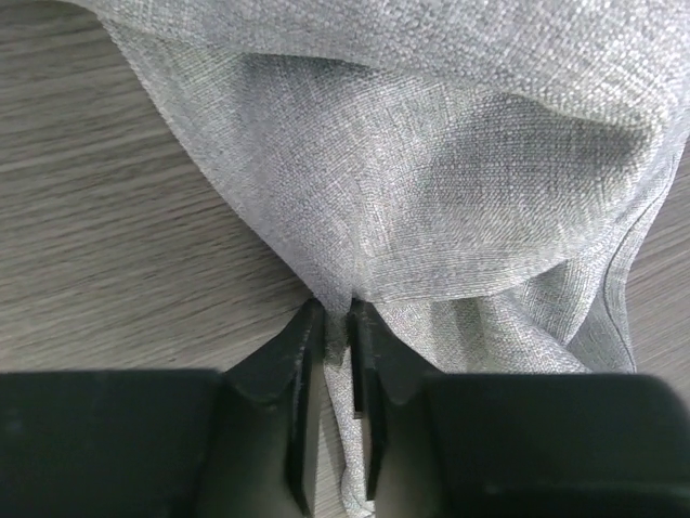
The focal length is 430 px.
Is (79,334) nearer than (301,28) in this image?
No

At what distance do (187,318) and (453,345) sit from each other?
106mm

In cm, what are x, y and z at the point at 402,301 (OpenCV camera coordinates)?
(1.9, 1.4, 14.3)

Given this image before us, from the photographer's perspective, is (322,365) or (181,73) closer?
(181,73)

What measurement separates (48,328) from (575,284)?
170 mm

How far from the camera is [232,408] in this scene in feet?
0.14

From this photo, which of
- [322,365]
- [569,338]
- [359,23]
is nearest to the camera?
[359,23]

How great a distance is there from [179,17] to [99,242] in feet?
0.21

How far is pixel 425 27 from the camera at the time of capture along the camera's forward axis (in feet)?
0.25

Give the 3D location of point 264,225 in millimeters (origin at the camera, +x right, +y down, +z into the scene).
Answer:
(-24, -10, 130)

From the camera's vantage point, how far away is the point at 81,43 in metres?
0.10

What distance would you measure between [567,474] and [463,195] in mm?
95

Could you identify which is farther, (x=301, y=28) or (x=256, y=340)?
(x=256, y=340)

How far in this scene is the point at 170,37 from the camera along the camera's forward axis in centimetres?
10.0

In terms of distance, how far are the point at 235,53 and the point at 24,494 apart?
0.343 feet

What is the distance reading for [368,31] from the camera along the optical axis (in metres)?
0.08

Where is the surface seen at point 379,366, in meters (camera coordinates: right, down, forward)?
(0.007, 0.022, 0.086)

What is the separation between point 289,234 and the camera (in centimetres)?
12.7

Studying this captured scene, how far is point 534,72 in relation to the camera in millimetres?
76

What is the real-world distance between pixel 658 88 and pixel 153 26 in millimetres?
105

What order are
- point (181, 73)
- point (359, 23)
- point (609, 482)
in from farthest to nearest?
1. point (181, 73)
2. point (359, 23)
3. point (609, 482)

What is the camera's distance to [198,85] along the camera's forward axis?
0.11 m

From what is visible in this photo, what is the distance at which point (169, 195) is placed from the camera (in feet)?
0.40
